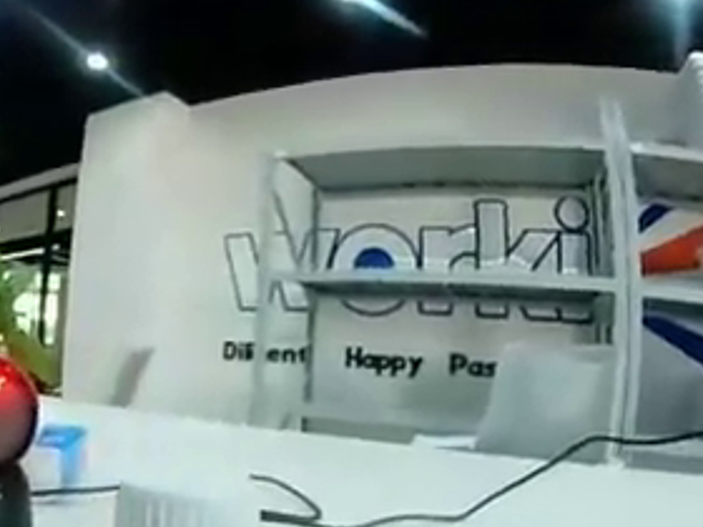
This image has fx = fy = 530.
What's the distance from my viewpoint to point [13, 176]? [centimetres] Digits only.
399.3
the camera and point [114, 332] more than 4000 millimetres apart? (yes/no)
No.
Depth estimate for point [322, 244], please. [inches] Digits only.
109.4
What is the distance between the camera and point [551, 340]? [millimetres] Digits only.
2377
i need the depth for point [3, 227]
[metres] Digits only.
4.005
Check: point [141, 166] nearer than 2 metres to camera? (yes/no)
No.
